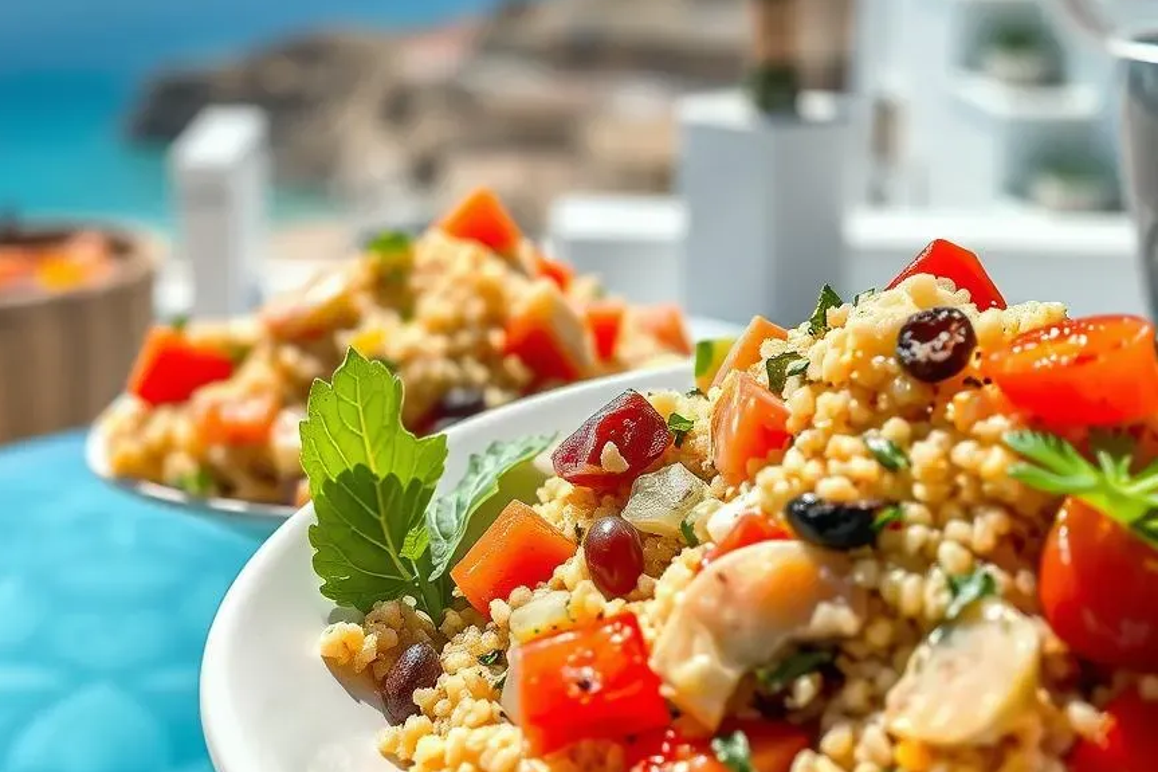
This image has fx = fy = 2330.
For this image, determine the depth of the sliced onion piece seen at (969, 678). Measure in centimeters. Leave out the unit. 30.9
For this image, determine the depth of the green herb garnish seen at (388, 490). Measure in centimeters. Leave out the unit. 38.4
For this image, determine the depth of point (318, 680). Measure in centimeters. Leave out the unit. 35.9
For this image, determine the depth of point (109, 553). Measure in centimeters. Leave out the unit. 53.9
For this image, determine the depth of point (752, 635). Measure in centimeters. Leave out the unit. 32.4
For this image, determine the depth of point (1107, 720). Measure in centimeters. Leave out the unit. 30.9
